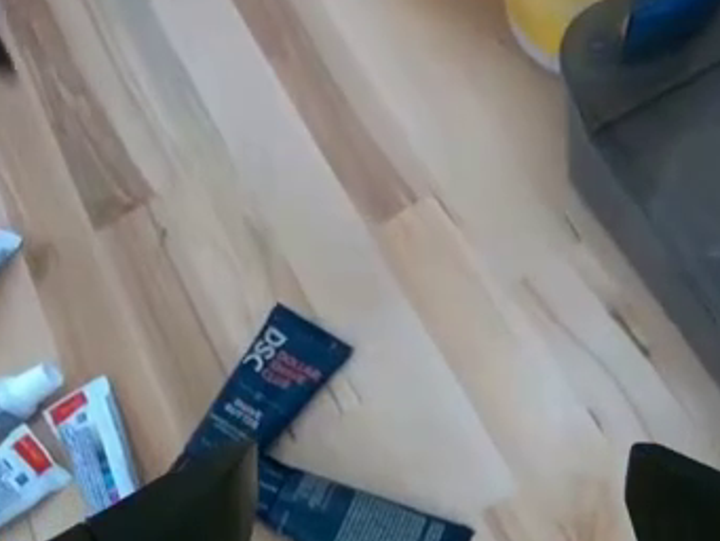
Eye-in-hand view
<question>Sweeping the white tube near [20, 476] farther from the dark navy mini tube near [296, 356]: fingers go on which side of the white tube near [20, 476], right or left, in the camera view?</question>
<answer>right</answer>
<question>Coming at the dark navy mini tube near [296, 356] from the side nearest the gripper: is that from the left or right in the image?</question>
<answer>right</answer>
